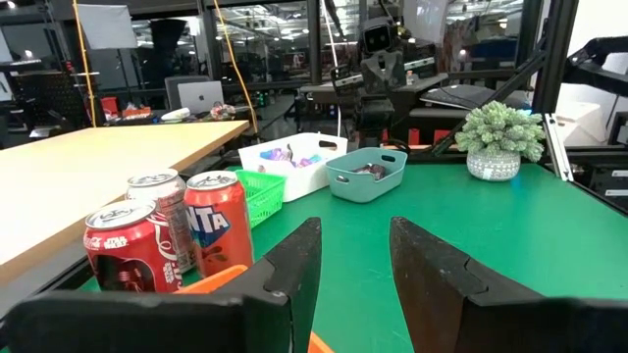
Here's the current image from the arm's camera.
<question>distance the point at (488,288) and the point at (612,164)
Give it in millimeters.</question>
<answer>848 mm.</answer>
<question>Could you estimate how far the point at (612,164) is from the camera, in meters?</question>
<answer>0.665 m.</answer>
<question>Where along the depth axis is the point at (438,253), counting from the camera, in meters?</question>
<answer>0.078 m.</answer>
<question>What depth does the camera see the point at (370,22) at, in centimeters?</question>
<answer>53.9 cm.</answer>
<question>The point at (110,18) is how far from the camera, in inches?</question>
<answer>102.4 in.</answer>
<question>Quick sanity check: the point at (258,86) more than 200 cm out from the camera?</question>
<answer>Yep.</answer>
